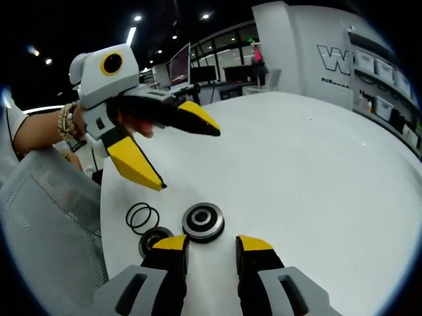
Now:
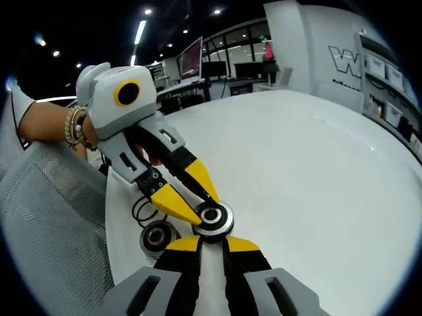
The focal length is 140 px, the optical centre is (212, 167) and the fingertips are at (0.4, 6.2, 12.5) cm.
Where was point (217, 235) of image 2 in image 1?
[206, 236]
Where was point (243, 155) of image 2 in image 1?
[234, 157]
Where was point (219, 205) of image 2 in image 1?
[209, 207]
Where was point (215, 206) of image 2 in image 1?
[206, 208]
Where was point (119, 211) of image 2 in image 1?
[113, 219]
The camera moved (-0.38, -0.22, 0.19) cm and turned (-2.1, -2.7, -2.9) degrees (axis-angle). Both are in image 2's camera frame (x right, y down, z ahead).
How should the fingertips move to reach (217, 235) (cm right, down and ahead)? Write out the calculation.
Match in image 1: (206, 236)
Lens distortion: small
Without the rotation = (206, 236) rotated by (2.1, 2.7, 2.9) degrees = (209, 229)
Parallax in x = 209 − 217 = -8 px, too small to triangulate
Depth ≈ 11.4 cm
Right of the camera ≈ 0.4 cm
Down from the camera ≈ 6.0 cm
From the fingertips = (right, down, depth) − fingertips = (0.4, 6.0, 11.4) − (0.4, 6.2, 12.5) = (0.0, -0.2, -1.1) cm
Would the fingertips close on that exact spot? yes
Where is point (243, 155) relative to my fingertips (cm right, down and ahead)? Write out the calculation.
Match in image 1: (234, 157)
Lens distortion: small
Without the rotation = (234, 157) rotated by (2.1, 2.7, 2.9) degrees = (242, 153)
Parallax in y = 153 − 155 = -2 px, too small to triangulate
Depth ≈ 22.9 cm
Right of the camera = (x − centre x) × depth ÷ focal length = (243 − 212) × 22.9 ÷ 140 = 5.1 cm
Down from the camera = (y − centre y) × depth ÷ focal length = (155 − 167) × 22.9 ÷ 140 = -2.0 cm
From the fingertips = (right, down, depth) − fingertips = (5.1, -2.0, 22.9) − (0.4, 6.2, 12.5) = (4.7, -8.2, 10.4) cm
Would the fingertips close on that exact spot? no
